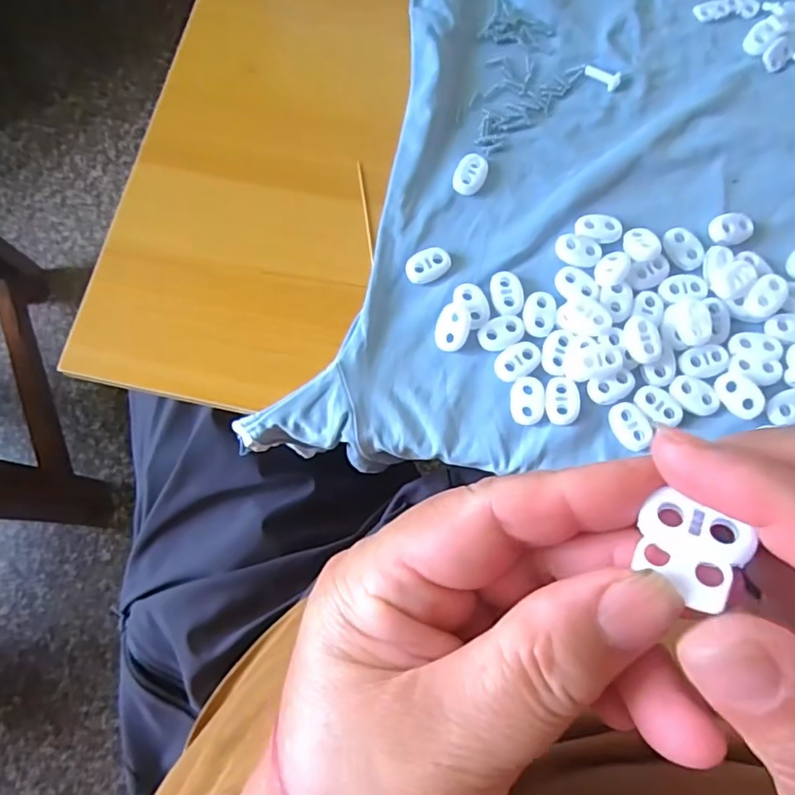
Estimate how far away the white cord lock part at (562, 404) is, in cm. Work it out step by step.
Endpoints: (562, 377), (562, 425)
True size: about 2.2 cm
Size in pixels = 425 - 377 = 48 px
Focal length: about 560 px
Distance = focal length * true size / size in pixels = 560 * 2.2 / 48 = 25.7 cm
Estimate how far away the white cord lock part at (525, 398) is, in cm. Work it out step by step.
Endpoints: (527, 376), (527, 425)
True size: about 2.3 cm
Size in pixels = 425 - 376 = 49 px
Distance = focal length * true size / size in pixels = 560 * 2.3 / 49 = 26.3 cm
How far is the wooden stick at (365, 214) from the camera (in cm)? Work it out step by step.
Endpoints: (358, 161), (373, 260)
True size: about 5.1 cm
Size in pixels = sqrt((373 - 358)^2 + (260 - 161)^2) = 100 px
Distance = focal length * true size / size in pixels = 560 * 5.1 / 100 = 28.6 cm
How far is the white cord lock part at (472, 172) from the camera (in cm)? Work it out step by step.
Endpoints: (470, 153), (470, 196)
True size: about 2.2 cm
Size in pixels = 196 - 153 = 43 px
Distance = focal length * true size / size in pixels = 560 * 2.2 / 43 = 28.7 cm
